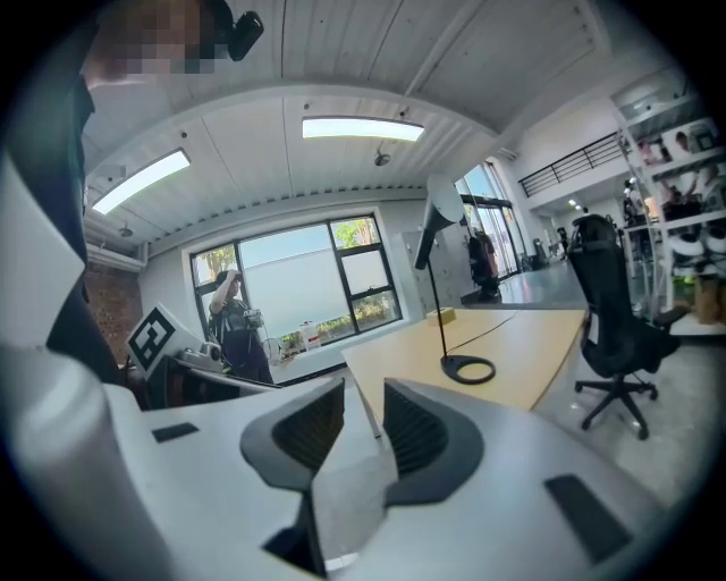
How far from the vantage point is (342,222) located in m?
3.042

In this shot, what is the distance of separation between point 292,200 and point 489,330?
3003 mm

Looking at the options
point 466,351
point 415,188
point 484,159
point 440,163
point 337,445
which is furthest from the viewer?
point 415,188

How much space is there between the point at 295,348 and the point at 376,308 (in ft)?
5.248

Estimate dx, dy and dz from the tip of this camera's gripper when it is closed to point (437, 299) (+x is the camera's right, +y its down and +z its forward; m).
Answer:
(0.261, -0.041, 0.464)

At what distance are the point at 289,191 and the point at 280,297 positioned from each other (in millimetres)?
1711

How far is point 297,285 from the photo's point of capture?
2792 mm

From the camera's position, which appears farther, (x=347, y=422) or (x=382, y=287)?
(x=382, y=287)

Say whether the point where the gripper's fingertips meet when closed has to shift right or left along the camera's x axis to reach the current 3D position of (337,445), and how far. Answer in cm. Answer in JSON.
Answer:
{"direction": "left", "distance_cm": 21.0}

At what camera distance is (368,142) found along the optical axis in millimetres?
1676

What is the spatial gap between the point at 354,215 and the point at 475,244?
2363 mm

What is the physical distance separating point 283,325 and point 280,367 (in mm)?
685

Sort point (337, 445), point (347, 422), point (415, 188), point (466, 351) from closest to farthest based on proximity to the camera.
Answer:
point (466, 351) → point (337, 445) → point (347, 422) → point (415, 188)

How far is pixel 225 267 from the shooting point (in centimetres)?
244.6

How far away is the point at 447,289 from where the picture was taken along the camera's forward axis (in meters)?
2.687

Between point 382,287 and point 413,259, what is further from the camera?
point 382,287

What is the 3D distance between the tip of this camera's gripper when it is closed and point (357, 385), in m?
0.597

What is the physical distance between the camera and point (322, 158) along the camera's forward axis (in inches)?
69.99

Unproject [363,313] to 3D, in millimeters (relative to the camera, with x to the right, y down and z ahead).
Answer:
(-20, 331, 3089)

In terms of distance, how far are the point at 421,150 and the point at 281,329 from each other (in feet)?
11.589

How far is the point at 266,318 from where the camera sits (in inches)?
102.48

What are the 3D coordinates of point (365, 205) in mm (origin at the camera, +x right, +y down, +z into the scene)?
(21, -1612, 2855)

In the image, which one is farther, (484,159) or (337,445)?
(484,159)

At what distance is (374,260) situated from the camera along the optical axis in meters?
3.206

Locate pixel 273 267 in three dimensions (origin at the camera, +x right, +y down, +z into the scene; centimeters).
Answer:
(-154.9, -48.6, 269.4)

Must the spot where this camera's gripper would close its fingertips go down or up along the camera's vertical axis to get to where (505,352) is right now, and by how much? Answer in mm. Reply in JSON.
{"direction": "down", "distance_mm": 152}

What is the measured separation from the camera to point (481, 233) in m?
2.919
